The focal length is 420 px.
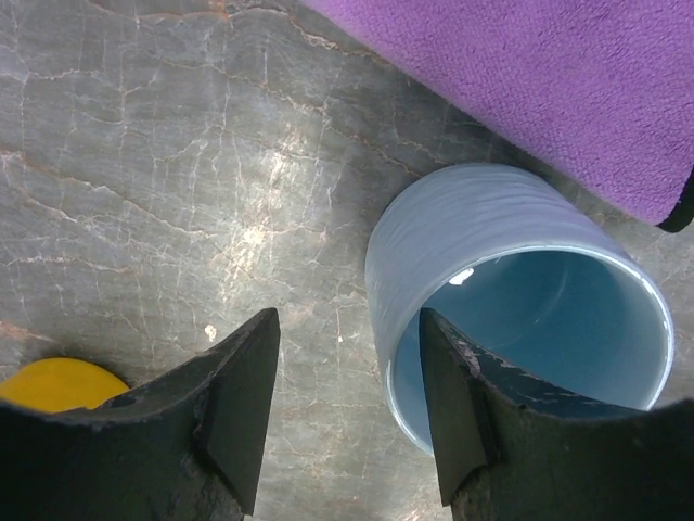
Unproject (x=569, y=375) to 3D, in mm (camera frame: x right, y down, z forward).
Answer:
(89, 48, 173)

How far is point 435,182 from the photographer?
0.580 ft

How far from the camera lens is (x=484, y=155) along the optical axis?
0.189 metres

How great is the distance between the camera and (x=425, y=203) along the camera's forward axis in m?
0.164

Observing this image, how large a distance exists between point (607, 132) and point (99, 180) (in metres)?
0.223

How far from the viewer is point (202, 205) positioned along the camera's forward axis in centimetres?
20.3

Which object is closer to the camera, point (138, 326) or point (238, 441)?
point (238, 441)

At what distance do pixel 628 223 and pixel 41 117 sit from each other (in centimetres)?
27.6

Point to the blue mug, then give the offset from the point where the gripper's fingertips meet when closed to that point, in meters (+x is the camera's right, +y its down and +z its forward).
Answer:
(488, 217), offset (0.045, -0.032, -0.017)

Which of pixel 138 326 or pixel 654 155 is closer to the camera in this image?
pixel 654 155

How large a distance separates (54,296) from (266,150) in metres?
0.145

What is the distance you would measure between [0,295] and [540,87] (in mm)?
283

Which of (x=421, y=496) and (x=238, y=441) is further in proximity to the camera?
(x=421, y=496)

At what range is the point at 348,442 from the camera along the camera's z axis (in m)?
0.259

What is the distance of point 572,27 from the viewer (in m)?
0.148

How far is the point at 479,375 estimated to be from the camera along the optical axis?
8.6 centimetres

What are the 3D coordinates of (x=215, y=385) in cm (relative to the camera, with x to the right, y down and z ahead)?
(-2.7, 2.4, 8.1)

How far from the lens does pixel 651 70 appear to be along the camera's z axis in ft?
0.500
